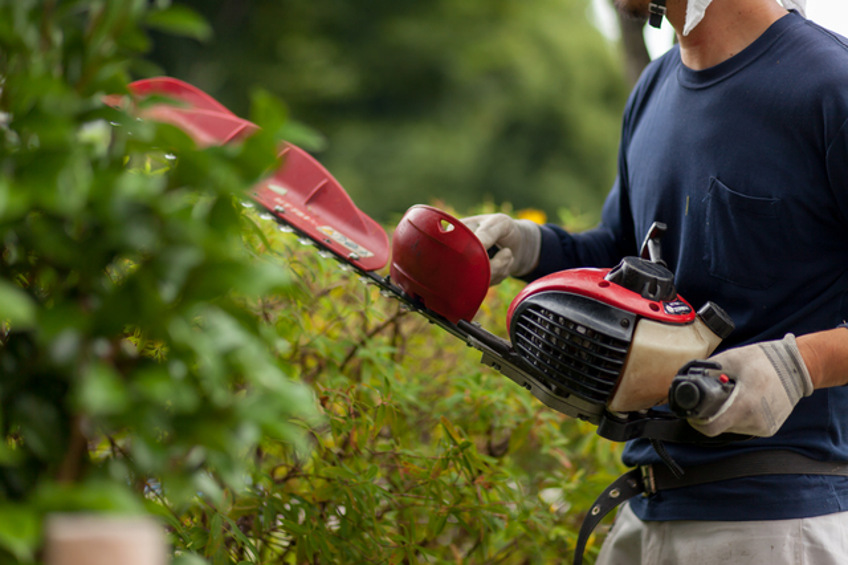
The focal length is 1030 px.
- the red engine cover distance from viewpoint: 1154 millimetres
- viewer distance to the hedge trimmer: 1229 millimetres
- the shirt chest pocket camera range: 1248 millimetres
- sensor-to-surface at column 557, row 370 distance: 1171 millimetres
- the work glove @ column 759, row 389 compared to the surface at column 51, row 455, nearer: the surface at column 51, row 455
- measured depth of the surface at column 800, row 69: 1226 millimetres
- the surface at column 800, row 69 to the hedge trimmer @ column 451, row 285 straight line: 491 millimetres
